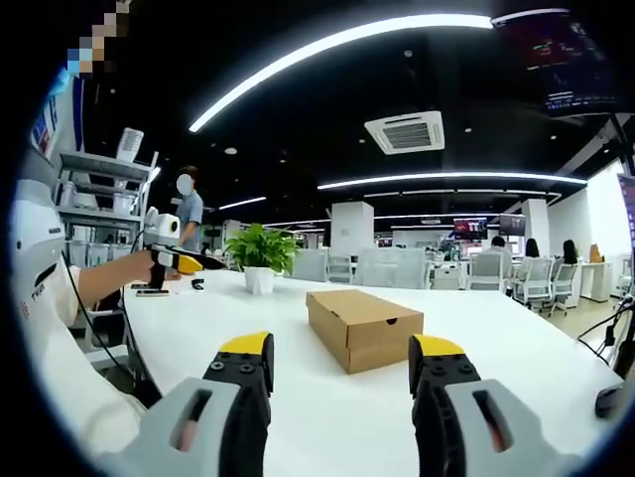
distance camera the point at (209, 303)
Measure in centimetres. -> Estimated at 67.4 cm.
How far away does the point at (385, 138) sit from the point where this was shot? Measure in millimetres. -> Estimated at 2506 mm.
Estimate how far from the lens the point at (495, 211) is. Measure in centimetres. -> Approximately 487.5 cm.
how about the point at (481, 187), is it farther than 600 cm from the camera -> No.
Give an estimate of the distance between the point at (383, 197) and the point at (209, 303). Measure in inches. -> Somewhere around 203.8 in.
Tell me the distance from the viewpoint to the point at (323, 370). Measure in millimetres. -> Depth: 318 mm.
